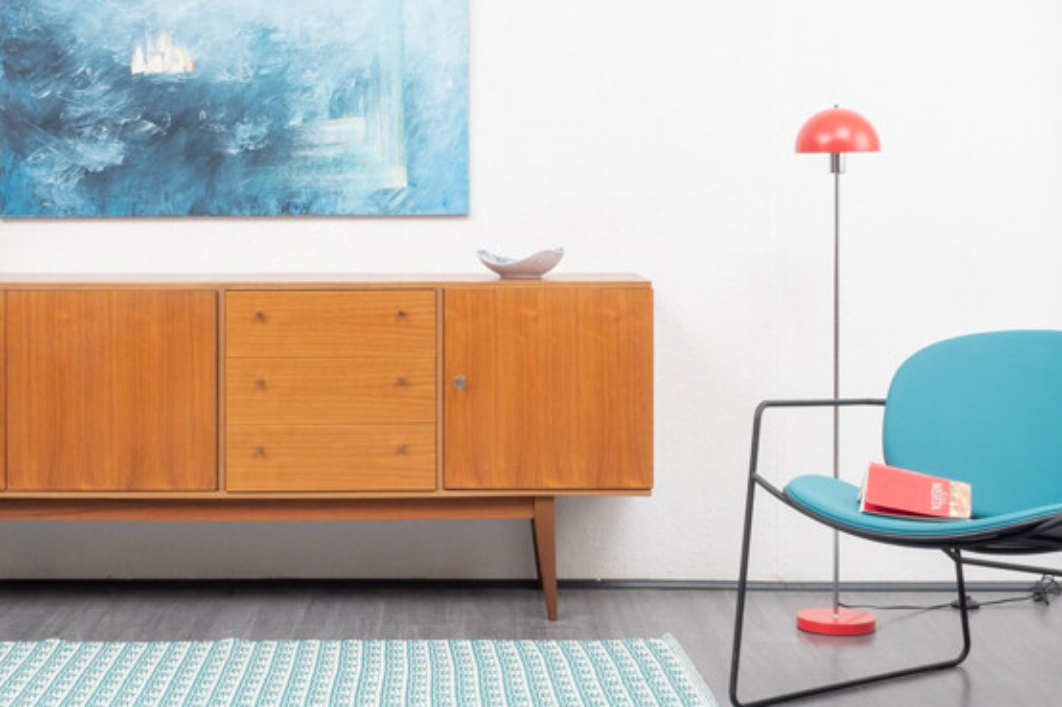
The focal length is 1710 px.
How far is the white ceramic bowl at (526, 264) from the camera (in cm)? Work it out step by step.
Edges: (477, 258), (564, 255)
Actual size ≈ 22.0 cm
Size in pixels = √((564 − 477)² + (258 − 255)²) = 87 px
Depth = focal length × actual size / size in pixels = 1710 × 22.0 / 87 = 432.4 cm
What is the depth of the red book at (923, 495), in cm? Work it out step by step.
Edges: (862, 488), (971, 498)
Actual size ≈ 21.3 cm
Size in pixels = √((971 − 862)² + (498 − 488)²) = 109 px
Depth = focal length × actual size / size in pixels = 1710 × 21.3 / 109 = 334.2 cm
